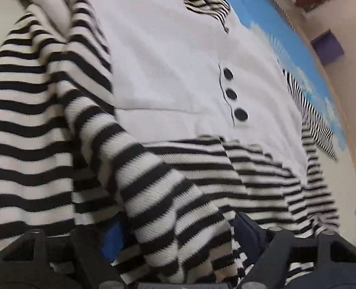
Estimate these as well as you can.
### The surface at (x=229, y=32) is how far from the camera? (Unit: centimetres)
42.3

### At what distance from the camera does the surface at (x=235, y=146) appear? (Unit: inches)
10.9

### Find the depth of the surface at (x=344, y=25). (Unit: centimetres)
124.9

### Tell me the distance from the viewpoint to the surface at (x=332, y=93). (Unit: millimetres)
1111

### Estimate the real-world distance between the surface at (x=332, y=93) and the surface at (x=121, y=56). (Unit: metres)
1.282

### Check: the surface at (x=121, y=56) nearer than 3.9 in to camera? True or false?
false

